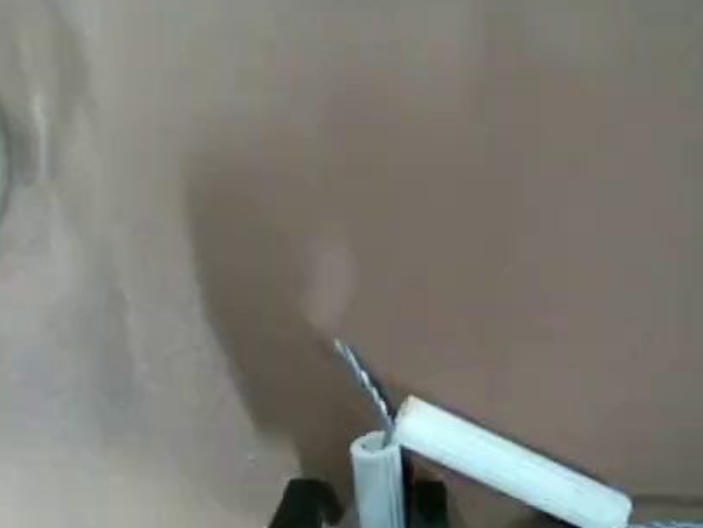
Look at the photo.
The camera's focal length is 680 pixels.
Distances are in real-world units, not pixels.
[INFO] point x=131, y=254 ↔ point x=662, y=72 distance: 4.4 inches
[INFO] point x=403, y=490 rearward offset from point x=662, y=72: 1.2 inches
[INFO] depth of point x=294, y=461: 6.3 inches
[INFO] farther of point x=131, y=254 and point x=405, y=70: Point x=131, y=254
[INFO] point x=585, y=421 depth value: 5.7 inches
